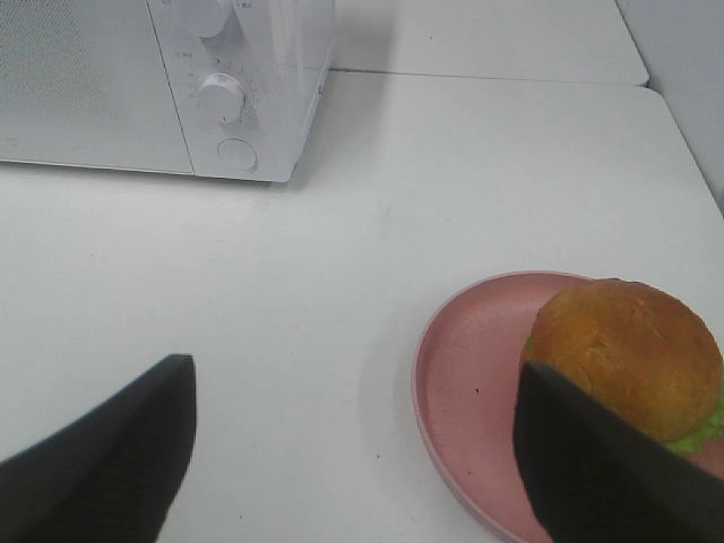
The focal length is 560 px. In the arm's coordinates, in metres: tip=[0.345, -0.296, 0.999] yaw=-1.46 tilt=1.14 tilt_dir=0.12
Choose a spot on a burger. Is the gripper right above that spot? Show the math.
Burger: at (623, 353)
Where the gripper would land: below the image
Gap right in the image: about 0.139 m
Gap up in the image: about 0.106 m
Image right, in the arm's axes = (cos(yaw), sin(yaw)) = (cos(-1.46), sin(-1.46)) = (0.111, -0.994)
Image up, in the arm's axes = (-sin(yaw), cos(yaw)) = (0.994, 0.111)
Move = gap right * image right + gap up * image up = 0.139 * (0.111, -0.994) + 0.106 * (0.994, 0.111) = (0.121, -0.126) m
Target = tip + move = (0.345, -0.296) + (0.121, -0.126) = (0.466, -0.422) m
Length of the move = sqrt(0.121^2 + (-0.126)^2) = 0.175 m
Lined up (within 0.02 m)? 0.175 >= 0.02, so no
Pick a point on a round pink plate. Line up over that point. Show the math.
Round pink plate: at (468, 379)
Where the gripper would land: below the image
Gap right in the image: about 0.078 m
Gap up in the image: about 0.149 m
Image right, in the arm's axes = (cos(yaw), sin(yaw)) = (cos(-1.46), sin(-1.46)) = (0.111, -0.994)
Image up, in the arm's axes = (-sin(yaw), cos(yaw)) = (0.994, 0.111)
Move = gap right * image right + gap up * image up = 0.078 * (0.111, -0.994) + 0.149 * (0.994, 0.111) = (0.157, -0.061) m
Target = tip + move = (0.345, -0.296) + (0.157, -0.061) = (0.502, -0.357) m
Length of the move = sqrt(0.157^2 + (-0.061)^2) = 0.168 m
Already lined up (within 0.02 m)? 0.168 >= 0.02, so no
